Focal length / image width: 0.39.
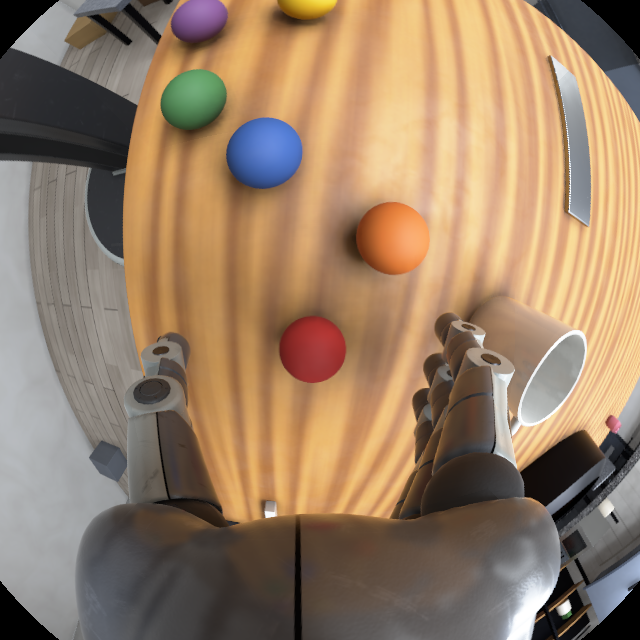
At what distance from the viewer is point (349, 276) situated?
0.624 feet

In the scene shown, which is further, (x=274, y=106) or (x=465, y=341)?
(x=274, y=106)

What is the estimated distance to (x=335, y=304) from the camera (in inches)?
7.80

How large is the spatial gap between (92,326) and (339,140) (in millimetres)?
1542

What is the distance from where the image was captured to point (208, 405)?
233mm

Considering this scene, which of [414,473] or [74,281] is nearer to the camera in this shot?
[414,473]

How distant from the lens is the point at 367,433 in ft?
0.825

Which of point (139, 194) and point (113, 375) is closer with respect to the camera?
point (139, 194)

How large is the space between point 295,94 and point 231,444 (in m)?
0.352

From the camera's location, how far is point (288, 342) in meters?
0.166

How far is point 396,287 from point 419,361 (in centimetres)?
7.7

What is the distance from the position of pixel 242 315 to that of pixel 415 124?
0.214 metres

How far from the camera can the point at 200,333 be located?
0.204 metres

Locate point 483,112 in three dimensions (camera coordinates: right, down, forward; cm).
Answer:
(14.9, -18.9, 13.5)

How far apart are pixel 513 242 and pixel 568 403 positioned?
14.44 inches

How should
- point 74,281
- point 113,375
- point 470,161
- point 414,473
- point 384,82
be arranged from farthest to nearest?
1. point 113,375
2. point 74,281
3. point 470,161
4. point 384,82
5. point 414,473

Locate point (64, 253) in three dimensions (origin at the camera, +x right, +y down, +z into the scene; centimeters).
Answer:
(-142.3, -37.0, 82.2)

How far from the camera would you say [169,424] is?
0.073 meters

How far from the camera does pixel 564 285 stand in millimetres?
195

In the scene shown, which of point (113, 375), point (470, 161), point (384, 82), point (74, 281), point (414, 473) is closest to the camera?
point (414, 473)

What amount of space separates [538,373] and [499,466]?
0.724 feet

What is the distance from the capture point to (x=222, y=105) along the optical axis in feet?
0.393

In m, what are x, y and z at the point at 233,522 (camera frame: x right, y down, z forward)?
(-0.163, 0.381, 0.340)
